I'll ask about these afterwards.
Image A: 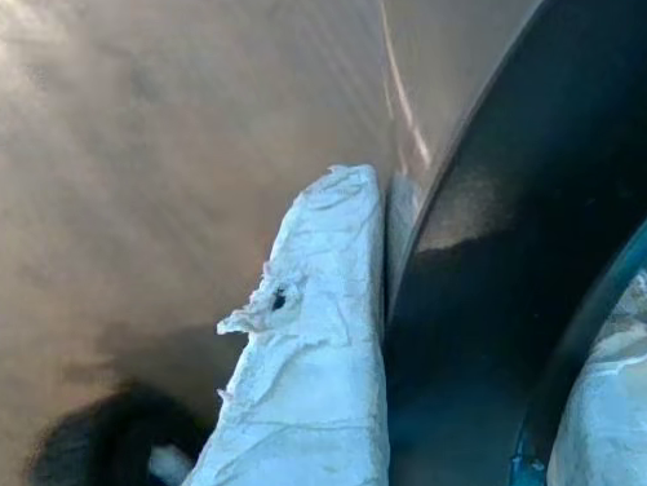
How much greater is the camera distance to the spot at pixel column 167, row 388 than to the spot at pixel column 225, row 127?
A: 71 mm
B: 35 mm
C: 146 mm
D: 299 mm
C
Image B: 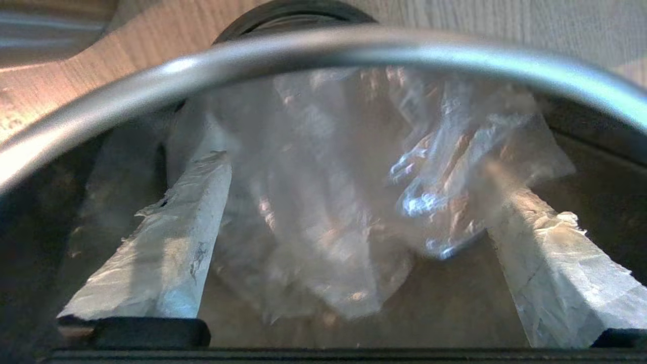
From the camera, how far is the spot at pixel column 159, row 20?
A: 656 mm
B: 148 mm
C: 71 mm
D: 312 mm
D
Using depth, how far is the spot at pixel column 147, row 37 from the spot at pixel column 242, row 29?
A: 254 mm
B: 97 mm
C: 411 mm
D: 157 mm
B
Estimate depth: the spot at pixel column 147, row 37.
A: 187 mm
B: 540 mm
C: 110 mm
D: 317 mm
D
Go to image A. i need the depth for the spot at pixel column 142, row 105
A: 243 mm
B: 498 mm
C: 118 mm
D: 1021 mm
B
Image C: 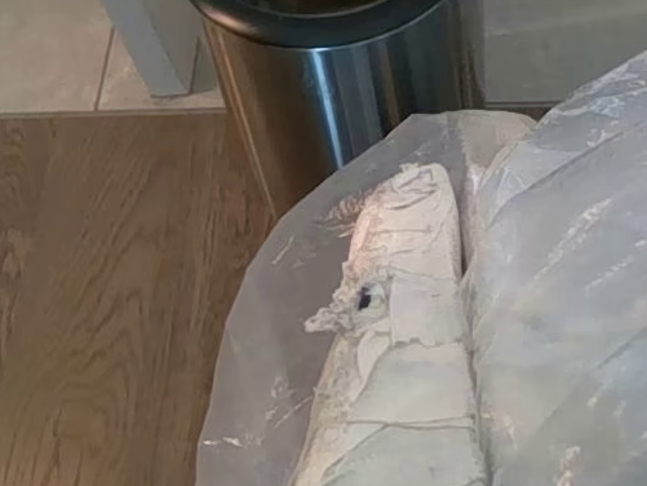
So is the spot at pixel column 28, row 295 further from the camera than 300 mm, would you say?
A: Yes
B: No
A
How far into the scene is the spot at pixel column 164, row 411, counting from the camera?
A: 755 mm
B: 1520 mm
A
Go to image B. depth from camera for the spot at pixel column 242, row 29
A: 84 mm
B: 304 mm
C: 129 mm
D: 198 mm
B
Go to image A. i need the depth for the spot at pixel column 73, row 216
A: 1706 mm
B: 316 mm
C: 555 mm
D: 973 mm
C
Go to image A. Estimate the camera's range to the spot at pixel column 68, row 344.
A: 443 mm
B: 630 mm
B
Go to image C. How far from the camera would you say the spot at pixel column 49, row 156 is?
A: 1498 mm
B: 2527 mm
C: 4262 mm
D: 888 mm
D
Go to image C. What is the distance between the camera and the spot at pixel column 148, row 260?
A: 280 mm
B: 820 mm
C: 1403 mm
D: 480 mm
B
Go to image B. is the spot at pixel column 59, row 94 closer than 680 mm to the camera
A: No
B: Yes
B
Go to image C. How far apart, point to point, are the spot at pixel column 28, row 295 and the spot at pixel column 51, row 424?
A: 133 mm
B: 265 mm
A
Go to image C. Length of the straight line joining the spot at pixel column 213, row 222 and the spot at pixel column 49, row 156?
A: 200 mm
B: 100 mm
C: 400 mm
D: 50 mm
A
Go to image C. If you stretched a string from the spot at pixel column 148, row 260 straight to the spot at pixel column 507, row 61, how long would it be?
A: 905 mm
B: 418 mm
B
